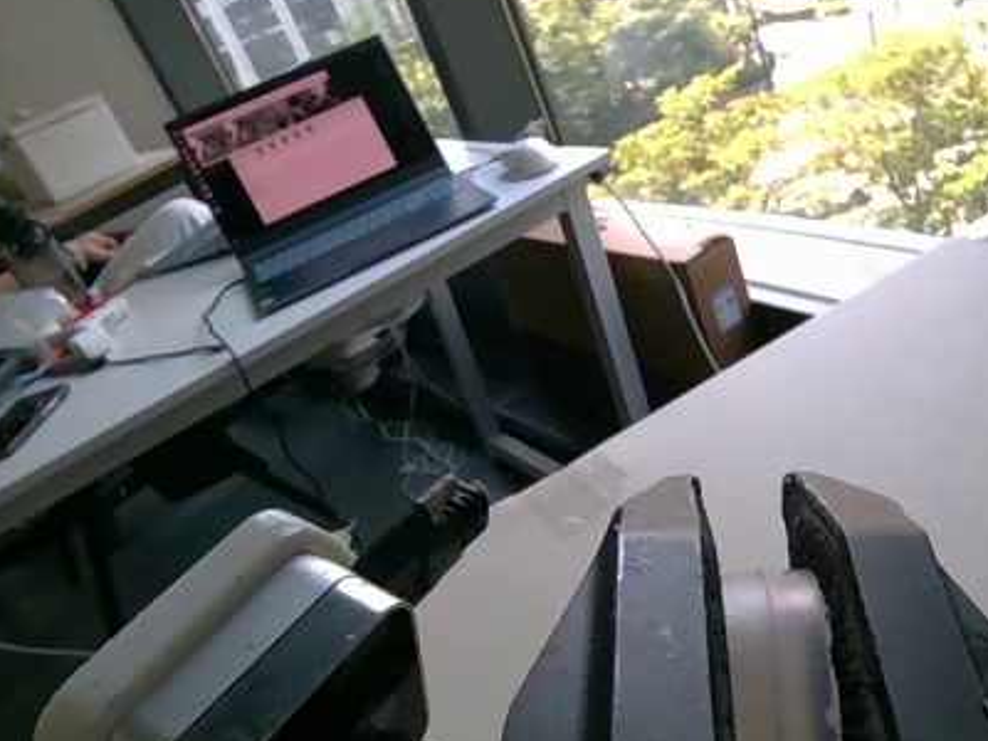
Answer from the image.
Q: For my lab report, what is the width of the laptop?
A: 24.7 centimetres
